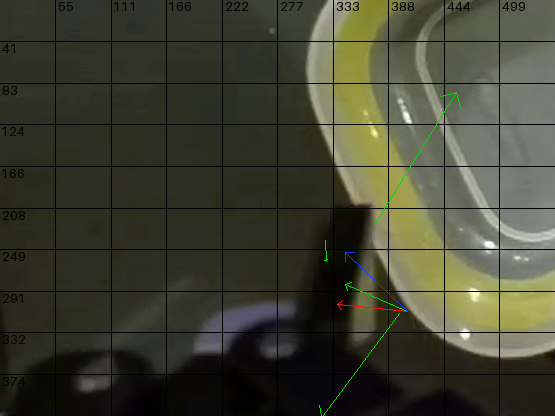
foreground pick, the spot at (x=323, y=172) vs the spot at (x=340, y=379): spot at (x=340, y=379)
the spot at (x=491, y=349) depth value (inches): 10.3
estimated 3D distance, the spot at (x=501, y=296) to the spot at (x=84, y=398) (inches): 8.1
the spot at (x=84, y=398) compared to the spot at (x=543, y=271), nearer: spot at (x=84, y=398)
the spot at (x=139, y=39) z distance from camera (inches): 13.6
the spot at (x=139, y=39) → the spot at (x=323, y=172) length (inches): 2.9
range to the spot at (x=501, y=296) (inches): 11.7
